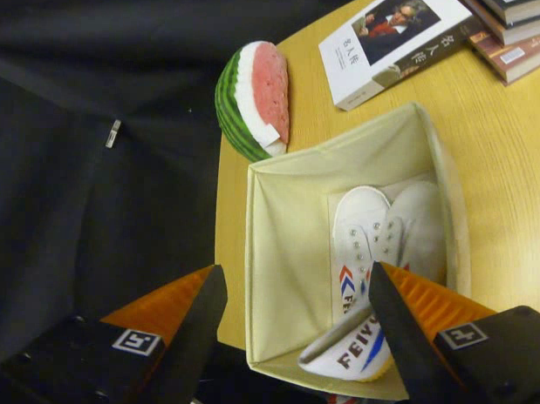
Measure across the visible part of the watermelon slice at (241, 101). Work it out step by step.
Real size ≈ 14.4 cm
Edge pixels: (214, 102), (288, 100)
Apparent size = √((288 − 214)² + (102 − 100)²) = 74 px
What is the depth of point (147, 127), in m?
0.962
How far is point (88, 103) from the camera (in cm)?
79.7
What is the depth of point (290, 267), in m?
0.330
